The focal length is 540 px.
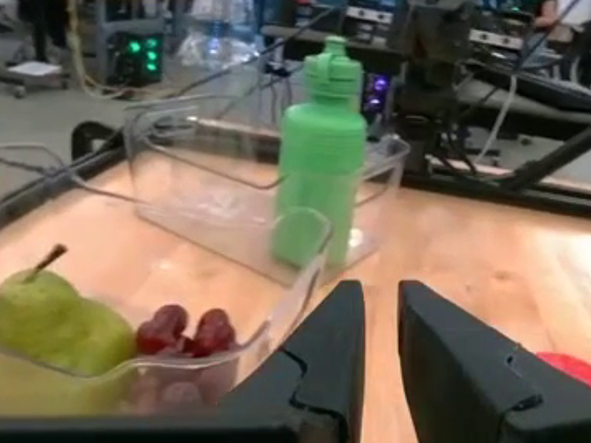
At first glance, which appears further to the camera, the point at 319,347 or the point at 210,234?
the point at 210,234

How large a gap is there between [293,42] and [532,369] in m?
1.19

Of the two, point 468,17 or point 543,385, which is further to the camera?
point 468,17

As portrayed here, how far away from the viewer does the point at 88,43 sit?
4.49m

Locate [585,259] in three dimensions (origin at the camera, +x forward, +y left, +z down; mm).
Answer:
(580, -324, 43)

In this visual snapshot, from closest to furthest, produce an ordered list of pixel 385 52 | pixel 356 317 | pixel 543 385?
1. pixel 543 385
2. pixel 356 317
3. pixel 385 52

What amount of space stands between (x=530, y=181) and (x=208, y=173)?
1.491 ft

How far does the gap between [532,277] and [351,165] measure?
229 mm

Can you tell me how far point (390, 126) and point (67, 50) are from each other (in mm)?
4473

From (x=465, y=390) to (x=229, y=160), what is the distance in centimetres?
47.5

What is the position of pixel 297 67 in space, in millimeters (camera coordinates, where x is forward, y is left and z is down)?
(1218, -8, -352)

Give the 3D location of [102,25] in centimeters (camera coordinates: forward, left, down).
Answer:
(436.3, 154.7, -157.7)

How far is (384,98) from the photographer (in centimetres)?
68.5

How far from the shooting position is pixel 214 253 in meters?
0.51

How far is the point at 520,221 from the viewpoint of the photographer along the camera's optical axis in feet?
2.19

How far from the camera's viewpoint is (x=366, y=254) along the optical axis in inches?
20.98

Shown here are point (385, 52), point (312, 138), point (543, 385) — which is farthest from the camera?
point (385, 52)

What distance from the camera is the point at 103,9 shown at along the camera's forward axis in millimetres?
4370

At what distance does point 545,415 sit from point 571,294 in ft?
1.68

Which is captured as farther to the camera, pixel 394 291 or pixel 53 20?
pixel 53 20

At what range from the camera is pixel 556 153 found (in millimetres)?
702

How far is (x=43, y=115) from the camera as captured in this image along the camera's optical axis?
3.66 metres

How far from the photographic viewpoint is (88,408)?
227mm
